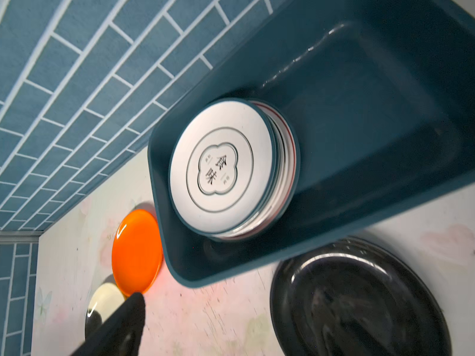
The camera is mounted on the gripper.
> Does a leftward nudge carry the black plate seen at (358,302) away from the centre or toward the centre of the image?
Toward the centre.
> Which vertical line of a 3x3 composition grid lies closer to the black plate seen at (358,302): left or right?
Right.
> If this photo were printed and then turned round through a half circle, which side would the dark teal plastic bin seen at (367,123) be on, right or left?
Left.
